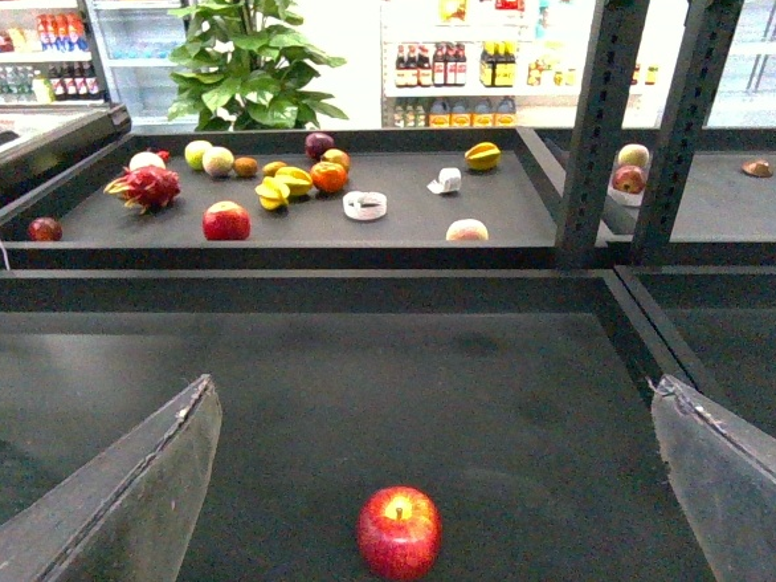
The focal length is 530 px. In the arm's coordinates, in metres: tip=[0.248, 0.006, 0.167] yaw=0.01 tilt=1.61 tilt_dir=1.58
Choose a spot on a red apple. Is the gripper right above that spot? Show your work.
Red apple: at (399, 529)
Where the gripper would land: below the picture
Gap right in the picture ≈ -0.002 m
Gap up in the picture ≈ 0.223 m
Picture right, in the arm's axes = (cos(yaw), sin(yaw)) = (cos(0.01), sin(0.01)) = (1.000, 0.010)
Picture up, in the arm's axes = (-sin(yaw), cos(yaw)) = (-0.010, 1.000)
Move = gap right · picture right + gap up · picture up = -0.002 · (1.000, 0.010) + 0.223 · (-0.010, 1.000) = (-0.004, 0.223) m
Goal = tip + move = (0.248, 0.006) + (-0.004, 0.223) = (0.244, 0.229) m
Length of the move = √((-0.004)² + 0.223²) = 0.223 m
Lined up (within 0.02 m)? 0.223 ≥ 0.02, so no
